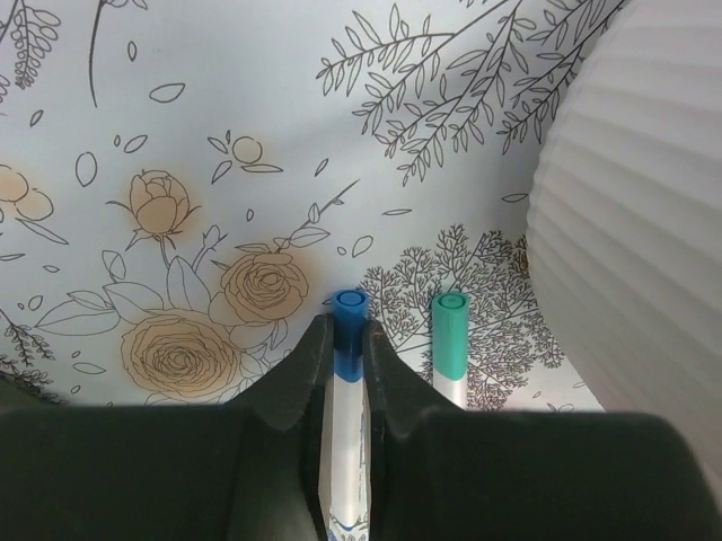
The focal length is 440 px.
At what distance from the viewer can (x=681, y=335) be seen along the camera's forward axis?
6.5 centimetres

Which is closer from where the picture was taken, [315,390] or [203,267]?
[315,390]

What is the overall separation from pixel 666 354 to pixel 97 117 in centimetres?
13.1

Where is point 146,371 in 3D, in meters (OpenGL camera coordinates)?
(-0.071, -0.033, -0.152)

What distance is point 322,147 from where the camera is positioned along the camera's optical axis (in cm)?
12.1

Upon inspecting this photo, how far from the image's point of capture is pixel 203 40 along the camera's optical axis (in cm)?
10.4

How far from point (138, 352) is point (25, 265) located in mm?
42

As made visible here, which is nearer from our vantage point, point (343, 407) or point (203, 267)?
point (203, 267)

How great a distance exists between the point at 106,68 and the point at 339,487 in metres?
0.18

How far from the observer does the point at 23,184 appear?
0.379 ft

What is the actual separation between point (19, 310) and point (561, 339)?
0.517 feet

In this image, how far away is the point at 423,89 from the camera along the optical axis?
0.12 meters

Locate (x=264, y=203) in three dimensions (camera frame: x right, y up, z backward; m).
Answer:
(-0.025, 0.020, -0.127)

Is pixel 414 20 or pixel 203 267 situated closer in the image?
pixel 414 20

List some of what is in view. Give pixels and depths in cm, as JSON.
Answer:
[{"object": "blue-capped pen", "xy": [348, 318], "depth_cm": 14.1}, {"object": "bowl", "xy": [643, 203], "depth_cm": 7.0}]

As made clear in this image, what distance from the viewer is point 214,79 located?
0.11m

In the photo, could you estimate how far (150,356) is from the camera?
0.15 metres

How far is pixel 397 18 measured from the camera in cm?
10.7
